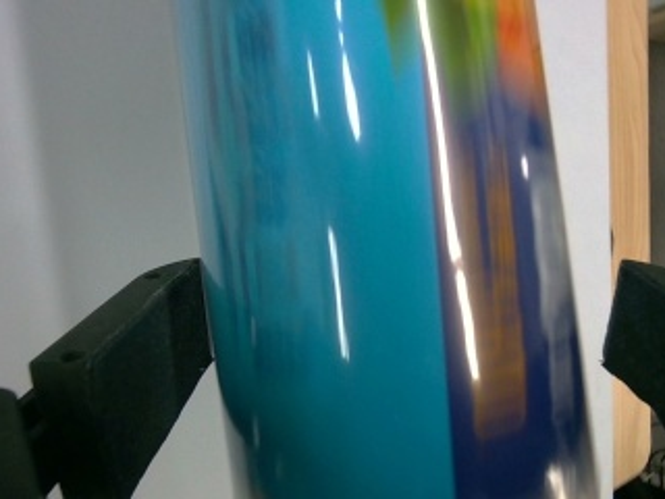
**Question:** Pixel (584, 90) vs pixel (655, 194): is the first one nearer the camera?
A: Yes
B: No
**Answer:** A

**Question:** What depth does the camera see pixel (3, 90) at?
A: 7.5 inches
B: 12.1 inches
**Answer:** A

**Question:** Estimate the camera's range to pixel (152, 121).
A: 1.8 inches
B: 5.0 inches
C: 3.0 inches
D: 8.4 inches
**Answer:** D

**Question:** Which is farther out, pixel (123, 169) or pixel (607, 462)?
A: pixel (607, 462)
B: pixel (123, 169)
**Answer:** A

